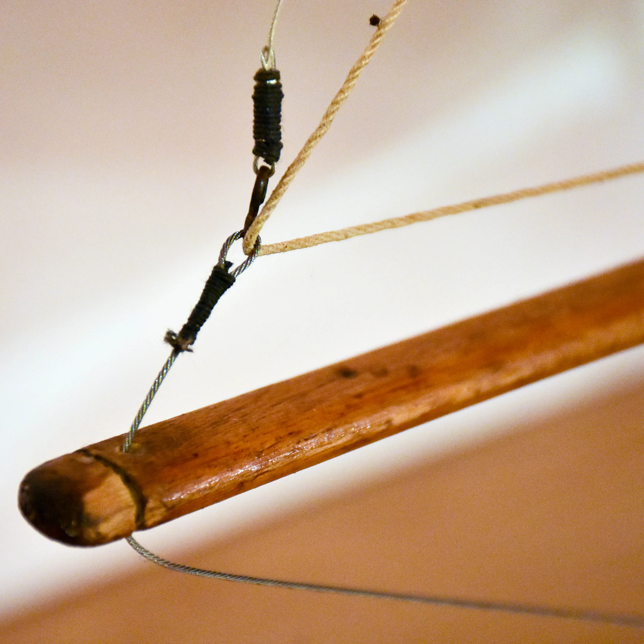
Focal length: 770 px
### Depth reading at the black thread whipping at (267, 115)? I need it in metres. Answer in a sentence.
Along the camera's viewing axis, the black thread whipping at (267, 115) is 0.220 m out.

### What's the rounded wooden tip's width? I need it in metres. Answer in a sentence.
A grasp on the rounded wooden tip requires a jaw opening of about 0.023 m.

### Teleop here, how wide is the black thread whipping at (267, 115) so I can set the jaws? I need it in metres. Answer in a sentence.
Side to side, the width of the black thread whipping at (267, 115) is about 0.007 m.

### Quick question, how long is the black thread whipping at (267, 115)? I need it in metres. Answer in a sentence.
The span of the black thread whipping at (267, 115) along its longest direction is 0.027 m.

